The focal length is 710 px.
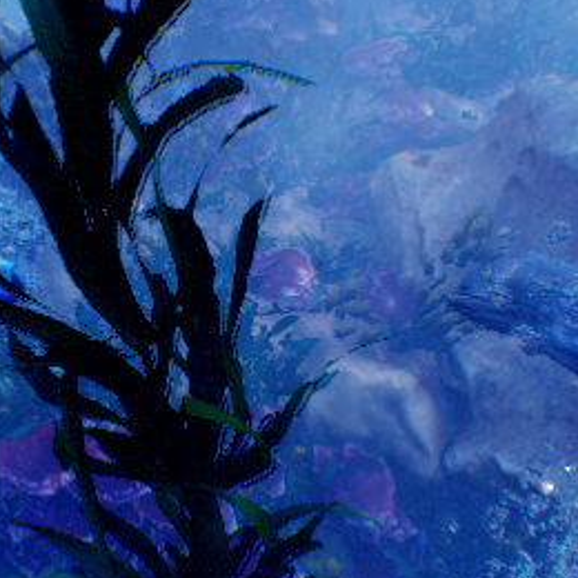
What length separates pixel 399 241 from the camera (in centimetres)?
970

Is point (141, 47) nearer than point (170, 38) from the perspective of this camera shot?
Yes

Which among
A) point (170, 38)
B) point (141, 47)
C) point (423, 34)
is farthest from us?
point (423, 34)

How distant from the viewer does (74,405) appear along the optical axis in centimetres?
161

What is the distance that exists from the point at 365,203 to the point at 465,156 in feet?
5.73

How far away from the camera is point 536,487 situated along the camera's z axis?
701 centimetres

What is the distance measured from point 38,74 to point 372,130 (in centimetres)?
514

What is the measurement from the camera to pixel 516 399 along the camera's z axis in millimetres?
7661

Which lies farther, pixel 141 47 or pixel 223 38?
pixel 223 38

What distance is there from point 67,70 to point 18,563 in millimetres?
5792

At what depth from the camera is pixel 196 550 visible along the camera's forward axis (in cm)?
247

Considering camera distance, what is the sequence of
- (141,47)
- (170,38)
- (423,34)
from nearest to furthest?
(141,47)
(170,38)
(423,34)

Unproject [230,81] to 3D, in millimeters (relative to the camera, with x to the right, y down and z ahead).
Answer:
(-161, -522, 1799)

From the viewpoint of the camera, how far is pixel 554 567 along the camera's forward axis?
7596 mm

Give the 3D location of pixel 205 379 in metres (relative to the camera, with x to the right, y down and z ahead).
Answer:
(-0.29, 0.30, 2.34)

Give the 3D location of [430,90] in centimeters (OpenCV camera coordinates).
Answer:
(220, -325, 1218)

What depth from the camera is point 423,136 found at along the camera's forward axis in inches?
444

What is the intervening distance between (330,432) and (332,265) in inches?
117

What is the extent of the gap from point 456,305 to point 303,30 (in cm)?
713

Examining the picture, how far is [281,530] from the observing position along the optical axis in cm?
712

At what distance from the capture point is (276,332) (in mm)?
8353

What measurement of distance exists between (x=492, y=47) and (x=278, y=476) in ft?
30.0
